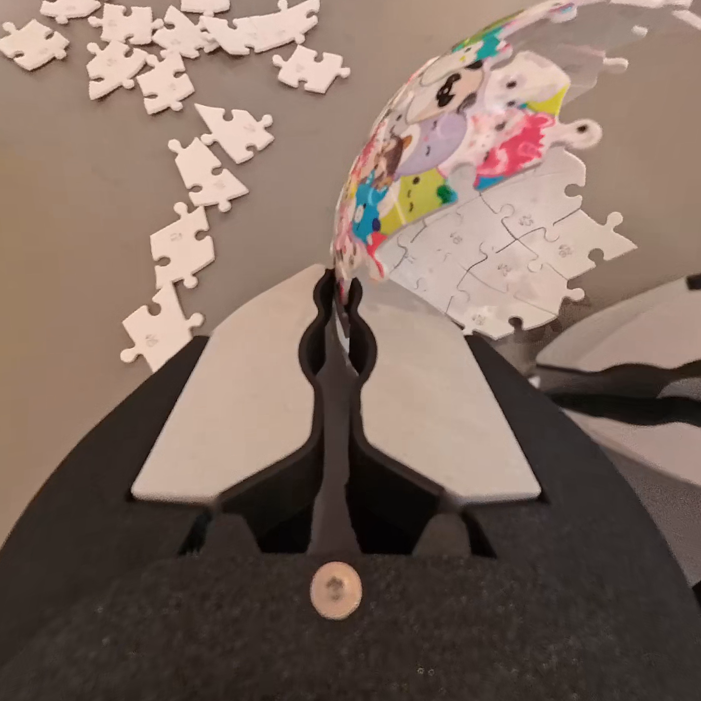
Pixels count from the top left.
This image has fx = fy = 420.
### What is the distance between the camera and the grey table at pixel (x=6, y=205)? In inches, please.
7.1

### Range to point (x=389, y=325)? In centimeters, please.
9.8

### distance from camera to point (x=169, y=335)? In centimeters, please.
17.2

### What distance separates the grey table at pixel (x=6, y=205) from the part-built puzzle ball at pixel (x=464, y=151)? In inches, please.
8.3

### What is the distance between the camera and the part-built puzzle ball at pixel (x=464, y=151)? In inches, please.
3.0

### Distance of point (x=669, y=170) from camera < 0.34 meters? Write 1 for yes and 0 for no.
1

